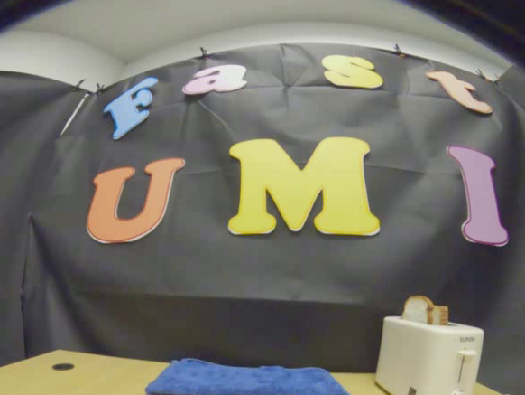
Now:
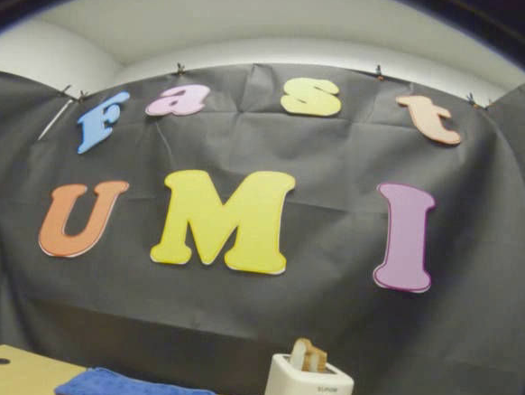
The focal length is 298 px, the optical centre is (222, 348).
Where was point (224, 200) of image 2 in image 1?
[301, 165]
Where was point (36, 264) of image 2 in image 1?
[89, 254]
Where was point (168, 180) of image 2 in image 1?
[233, 150]
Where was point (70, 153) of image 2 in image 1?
[104, 140]
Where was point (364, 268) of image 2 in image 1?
[453, 224]
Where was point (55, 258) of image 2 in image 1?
[111, 244]
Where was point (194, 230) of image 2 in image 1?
[274, 198]
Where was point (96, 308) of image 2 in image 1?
[171, 293]
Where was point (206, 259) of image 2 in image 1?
[294, 226]
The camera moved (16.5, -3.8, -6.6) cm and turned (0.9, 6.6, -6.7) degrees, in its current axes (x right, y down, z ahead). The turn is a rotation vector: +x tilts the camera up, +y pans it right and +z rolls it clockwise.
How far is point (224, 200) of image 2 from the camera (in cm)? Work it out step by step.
In image 1: (301, 165)
Lens distortion: too large to triangulate
Depth by eye ≈ 65.6 cm
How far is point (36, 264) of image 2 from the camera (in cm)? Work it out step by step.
In image 1: (89, 254)
Lens distortion: too large to triangulate
Depth by eye ≈ 79.7 cm
